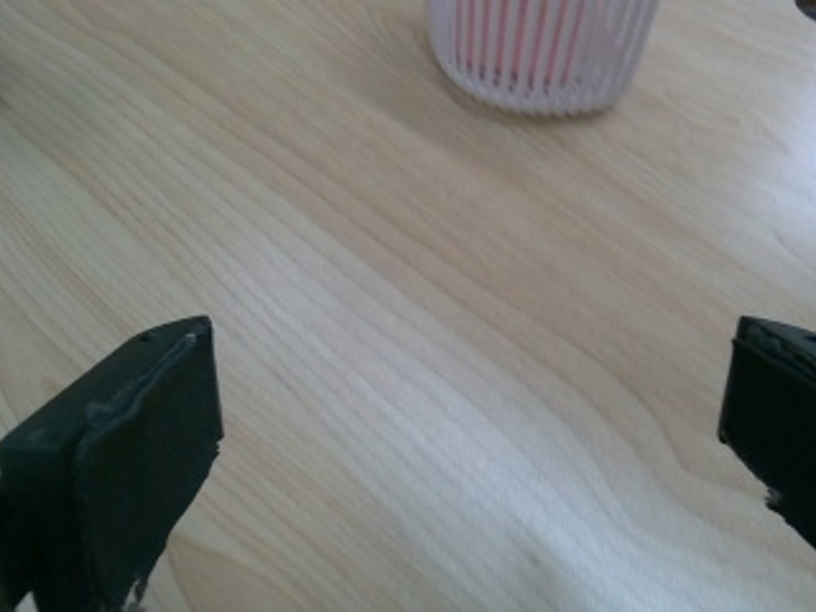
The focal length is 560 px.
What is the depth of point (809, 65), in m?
0.280
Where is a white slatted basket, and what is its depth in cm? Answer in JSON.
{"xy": [541, 57], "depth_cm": 22.4}
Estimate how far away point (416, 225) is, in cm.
22.5
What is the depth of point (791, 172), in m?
0.240
